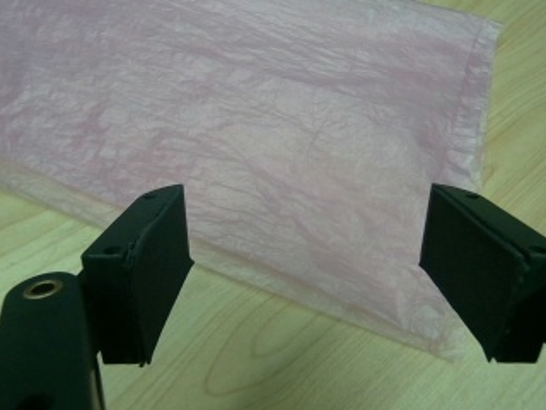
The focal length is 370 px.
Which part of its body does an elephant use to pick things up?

An elephant uses its trunk to pick things up.

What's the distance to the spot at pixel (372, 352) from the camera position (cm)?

14.6 cm.

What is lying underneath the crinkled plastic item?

A light wood-grain surface

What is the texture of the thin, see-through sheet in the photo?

It is covered in fine wrinkles and creases.

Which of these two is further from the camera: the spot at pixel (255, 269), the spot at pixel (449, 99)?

The spot at pixel (449, 99).

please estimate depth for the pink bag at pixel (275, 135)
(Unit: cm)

20.2 cm.

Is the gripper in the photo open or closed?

The gripper is open, with a wide gap between its two fingers.

